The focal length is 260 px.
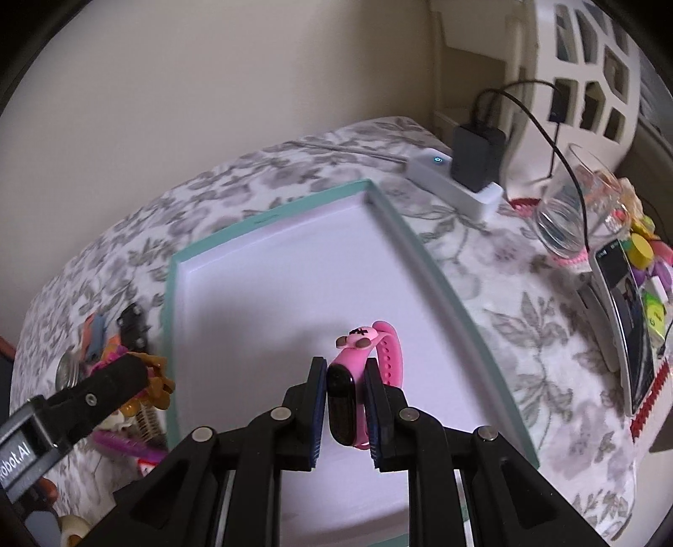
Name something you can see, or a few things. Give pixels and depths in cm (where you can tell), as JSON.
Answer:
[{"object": "power strip", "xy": [454, 185], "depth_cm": 23.8}, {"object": "pink smart watch band", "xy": [366, 347]}]

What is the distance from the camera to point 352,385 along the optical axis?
0.345 ft

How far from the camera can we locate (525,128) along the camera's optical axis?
0.184 meters

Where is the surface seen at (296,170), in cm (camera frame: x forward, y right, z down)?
(33.1, -6.3, -17.8)

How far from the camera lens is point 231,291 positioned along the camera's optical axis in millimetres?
234

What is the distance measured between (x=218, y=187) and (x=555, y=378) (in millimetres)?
476

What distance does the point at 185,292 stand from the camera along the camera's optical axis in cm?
24.2

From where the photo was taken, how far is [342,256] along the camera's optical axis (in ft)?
0.774

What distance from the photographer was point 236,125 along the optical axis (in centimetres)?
36.3

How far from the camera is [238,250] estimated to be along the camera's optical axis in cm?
26.1

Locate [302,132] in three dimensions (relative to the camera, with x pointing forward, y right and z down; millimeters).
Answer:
(412, -73, -307)

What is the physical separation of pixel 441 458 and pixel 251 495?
49 mm

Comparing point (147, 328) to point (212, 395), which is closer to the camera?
point (212, 395)

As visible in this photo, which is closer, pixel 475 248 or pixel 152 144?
pixel 475 248

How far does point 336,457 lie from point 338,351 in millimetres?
77

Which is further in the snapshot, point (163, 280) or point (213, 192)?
point (213, 192)

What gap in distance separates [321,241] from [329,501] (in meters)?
0.222

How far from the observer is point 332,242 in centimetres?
24.7
